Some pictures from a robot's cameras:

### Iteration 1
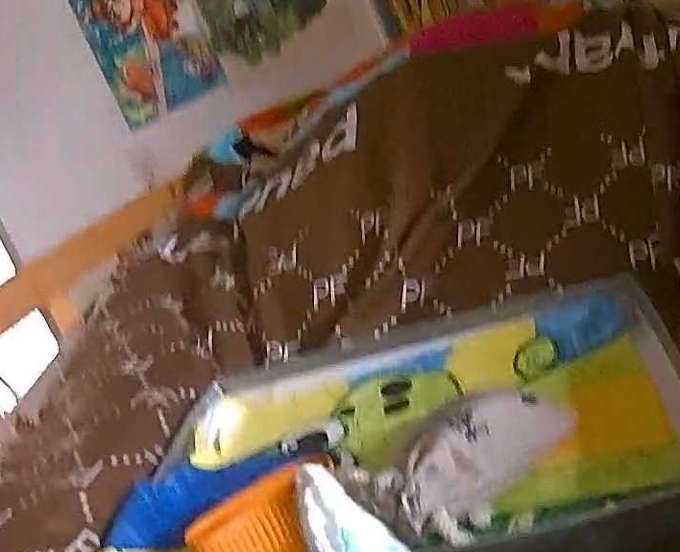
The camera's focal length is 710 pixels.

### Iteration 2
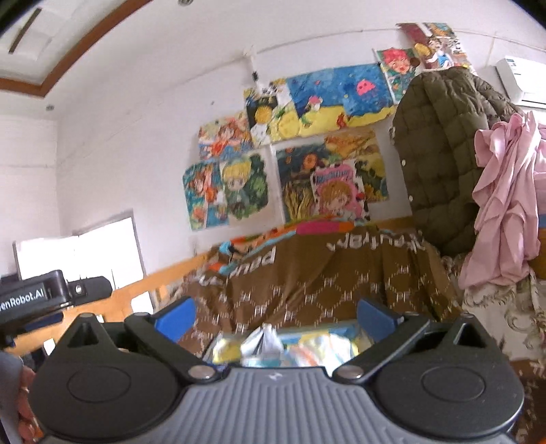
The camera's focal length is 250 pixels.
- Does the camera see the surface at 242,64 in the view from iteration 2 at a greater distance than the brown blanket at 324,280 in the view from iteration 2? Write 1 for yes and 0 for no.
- 1
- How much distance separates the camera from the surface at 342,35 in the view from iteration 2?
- ~42.3 inches
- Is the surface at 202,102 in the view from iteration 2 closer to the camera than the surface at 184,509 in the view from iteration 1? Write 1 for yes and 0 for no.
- 0
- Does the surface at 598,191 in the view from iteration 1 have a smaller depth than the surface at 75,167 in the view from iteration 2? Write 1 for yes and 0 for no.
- 1
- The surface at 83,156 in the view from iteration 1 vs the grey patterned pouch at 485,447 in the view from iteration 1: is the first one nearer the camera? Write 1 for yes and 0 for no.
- 0
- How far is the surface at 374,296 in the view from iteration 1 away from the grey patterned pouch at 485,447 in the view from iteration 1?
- ~9.9 inches
